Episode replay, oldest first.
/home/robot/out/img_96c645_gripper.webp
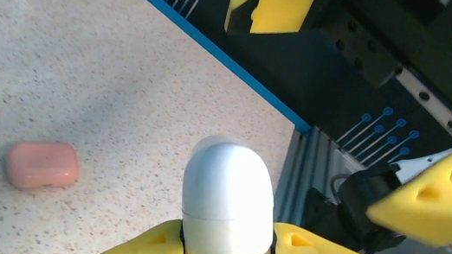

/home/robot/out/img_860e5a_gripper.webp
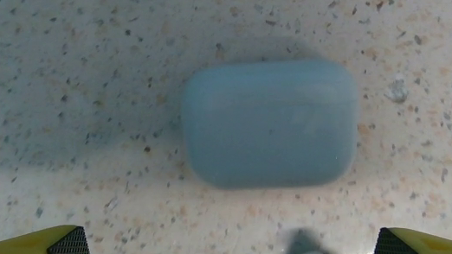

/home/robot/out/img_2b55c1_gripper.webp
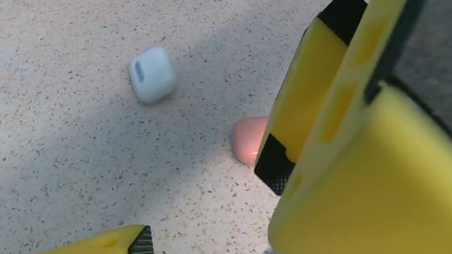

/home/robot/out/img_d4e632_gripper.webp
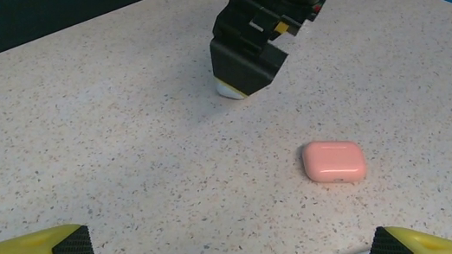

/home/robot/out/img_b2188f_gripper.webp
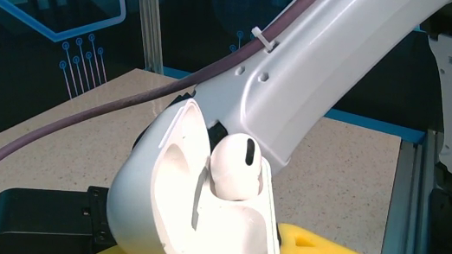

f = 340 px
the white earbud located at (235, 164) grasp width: 0.5in
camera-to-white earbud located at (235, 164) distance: 3.5in
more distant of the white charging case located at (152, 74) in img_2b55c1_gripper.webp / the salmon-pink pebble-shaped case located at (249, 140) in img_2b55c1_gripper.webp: the white charging case
